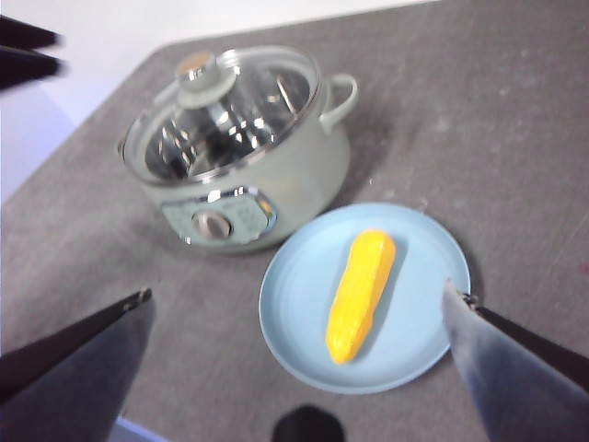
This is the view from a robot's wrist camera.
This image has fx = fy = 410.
How far apart are the corn @ <361, 295> and the plate @ <414, 259> in real space, point to point in cm? Answer in a sentence.
The corn @ <361, 295> and the plate @ <414, 259> are 7.9 cm apart.
Depth of the corn @ <361, 295> from the viewer in cm? Answer in a sentence.
The distance from the camera to the corn @ <361, 295> is 36.9 cm.
Tell me how far it is between point <255, 274> and point <50, 169>. Answer in cm. Answer in a sentence.
The segment joining point <255, 274> and point <50, 169> has a length of 58.7 cm.
